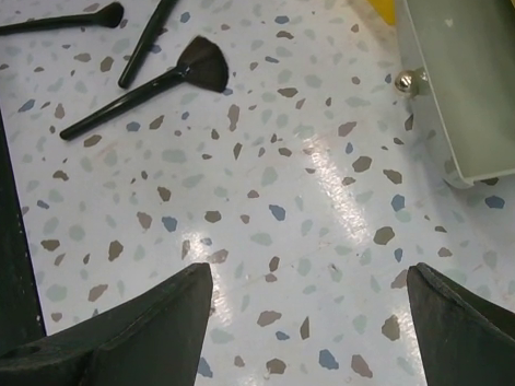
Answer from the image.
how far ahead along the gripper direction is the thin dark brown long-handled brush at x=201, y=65 around 0.329 meters
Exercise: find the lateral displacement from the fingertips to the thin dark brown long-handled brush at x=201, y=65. 0.114 meters to the left
